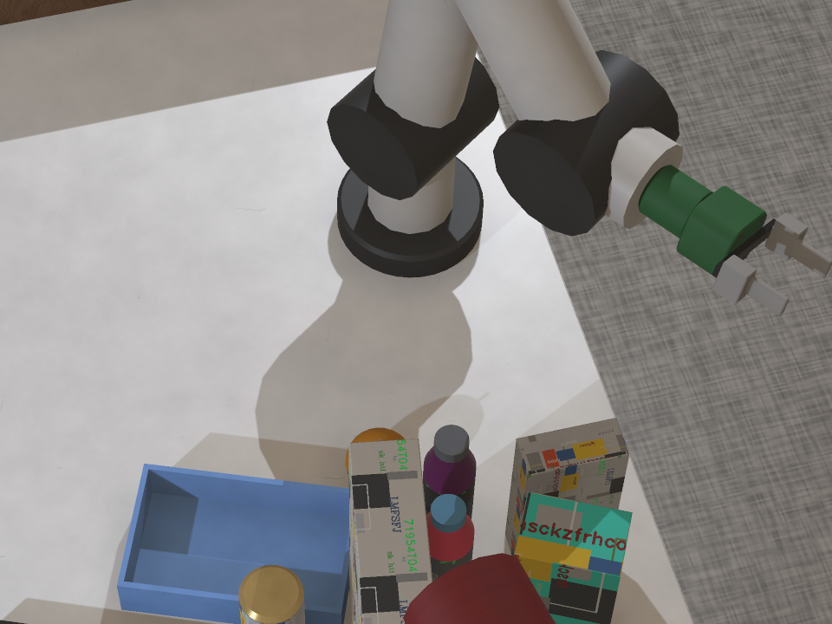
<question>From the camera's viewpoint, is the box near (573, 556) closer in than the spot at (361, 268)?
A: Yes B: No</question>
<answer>A: Yes</answer>
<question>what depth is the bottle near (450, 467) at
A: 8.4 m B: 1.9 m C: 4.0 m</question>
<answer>B: 1.9 m</answer>
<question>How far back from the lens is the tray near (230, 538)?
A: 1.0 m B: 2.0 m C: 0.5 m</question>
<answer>B: 2.0 m</answer>
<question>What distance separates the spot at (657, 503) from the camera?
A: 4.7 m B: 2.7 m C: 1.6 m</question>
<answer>B: 2.7 m</answer>
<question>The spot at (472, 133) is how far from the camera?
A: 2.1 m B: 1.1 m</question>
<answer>A: 2.1 m</answer>
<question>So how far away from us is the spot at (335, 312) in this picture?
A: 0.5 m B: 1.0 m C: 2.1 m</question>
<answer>C: 2.1 m</answer>
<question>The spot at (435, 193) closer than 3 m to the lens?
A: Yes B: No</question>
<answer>A: Yes</answer>
